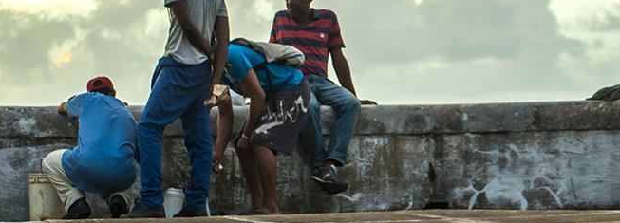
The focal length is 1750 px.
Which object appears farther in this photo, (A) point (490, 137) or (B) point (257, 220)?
(A) point (490, 137)

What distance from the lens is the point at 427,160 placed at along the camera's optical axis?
10890 millimetres

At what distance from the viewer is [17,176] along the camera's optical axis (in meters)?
10.6

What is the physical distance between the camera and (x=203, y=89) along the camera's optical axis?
9.63 meters

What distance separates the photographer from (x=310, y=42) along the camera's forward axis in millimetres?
10556

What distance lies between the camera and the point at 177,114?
9610 mm

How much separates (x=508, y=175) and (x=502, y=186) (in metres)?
0.08

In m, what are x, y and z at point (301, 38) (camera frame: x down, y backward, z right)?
(-0.44, -10.55, -0.05)

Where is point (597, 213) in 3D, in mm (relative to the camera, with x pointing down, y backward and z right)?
(551, -9366, 1552)

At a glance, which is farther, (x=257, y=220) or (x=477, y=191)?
(x=477, y=191)

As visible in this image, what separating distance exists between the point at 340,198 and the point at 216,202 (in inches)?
30.0

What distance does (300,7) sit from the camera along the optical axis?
1050cm

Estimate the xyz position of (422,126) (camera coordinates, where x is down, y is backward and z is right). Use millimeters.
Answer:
(95, -10852, 694)

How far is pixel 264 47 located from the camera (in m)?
10.1

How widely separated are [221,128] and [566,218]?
7.72 ft

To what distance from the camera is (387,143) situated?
10874 mm

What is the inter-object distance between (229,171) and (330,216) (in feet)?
5.02

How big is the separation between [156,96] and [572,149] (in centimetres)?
284

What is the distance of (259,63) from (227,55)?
331 mm

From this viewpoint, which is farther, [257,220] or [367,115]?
[367,115]

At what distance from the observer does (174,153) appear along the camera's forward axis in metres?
10.7
